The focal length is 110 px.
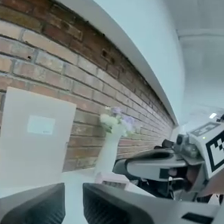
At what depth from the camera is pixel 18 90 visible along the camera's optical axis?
237 mm

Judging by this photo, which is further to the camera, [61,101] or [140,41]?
[140,41]

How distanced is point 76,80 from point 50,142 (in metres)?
0.29

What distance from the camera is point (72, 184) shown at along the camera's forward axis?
1.306 ft

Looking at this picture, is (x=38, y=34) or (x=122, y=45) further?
(x=122, y=45)

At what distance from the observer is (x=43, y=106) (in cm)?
30.3

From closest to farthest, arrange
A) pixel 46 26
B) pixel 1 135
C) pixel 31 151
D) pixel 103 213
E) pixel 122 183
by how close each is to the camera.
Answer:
pixel 103 213, pixel 1 135, pixel 31 151, pixel 46 26, pixel 122 183

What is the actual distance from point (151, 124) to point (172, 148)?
1.21 metres

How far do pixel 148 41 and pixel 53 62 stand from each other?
2.123ft

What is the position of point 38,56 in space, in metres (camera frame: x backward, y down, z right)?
(-0.329, -0.209, -0.244)

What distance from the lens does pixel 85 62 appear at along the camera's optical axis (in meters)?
0.51

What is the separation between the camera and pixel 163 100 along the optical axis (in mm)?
1389

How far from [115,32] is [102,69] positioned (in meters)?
0.20

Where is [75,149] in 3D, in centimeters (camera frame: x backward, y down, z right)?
(-51.6, 18.5, -17.0)

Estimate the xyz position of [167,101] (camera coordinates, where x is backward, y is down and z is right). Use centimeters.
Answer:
(-140.9, -13.1, 66.0)

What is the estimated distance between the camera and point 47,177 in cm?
33.7

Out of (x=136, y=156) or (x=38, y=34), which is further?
(x=38, y=34)

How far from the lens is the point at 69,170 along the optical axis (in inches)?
19.65

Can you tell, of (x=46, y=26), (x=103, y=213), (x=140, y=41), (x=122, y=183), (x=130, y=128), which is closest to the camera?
(x=103, y=213)

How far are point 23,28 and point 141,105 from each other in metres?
0.99

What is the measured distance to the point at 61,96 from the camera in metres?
0.42

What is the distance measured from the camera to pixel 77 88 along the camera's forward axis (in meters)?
0.49

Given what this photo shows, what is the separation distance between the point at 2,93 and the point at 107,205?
395 millimetres
